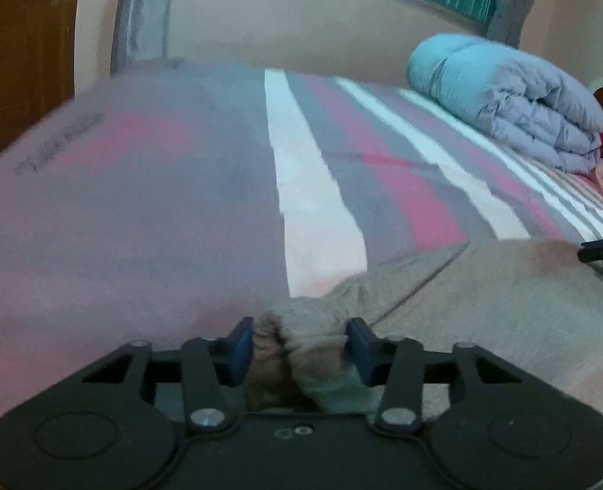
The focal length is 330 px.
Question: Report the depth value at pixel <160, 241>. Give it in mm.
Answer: Approx. 180 millimeters

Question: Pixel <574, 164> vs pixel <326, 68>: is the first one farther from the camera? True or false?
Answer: False

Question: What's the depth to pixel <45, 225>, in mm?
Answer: Approx. 167 millimeters

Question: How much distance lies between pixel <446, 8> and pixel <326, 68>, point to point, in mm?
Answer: Approx. 740 millimeters

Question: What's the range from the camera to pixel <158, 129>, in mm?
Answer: Approx. 319 millimeters

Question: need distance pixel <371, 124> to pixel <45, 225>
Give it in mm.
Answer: Approx. 439 millimeters

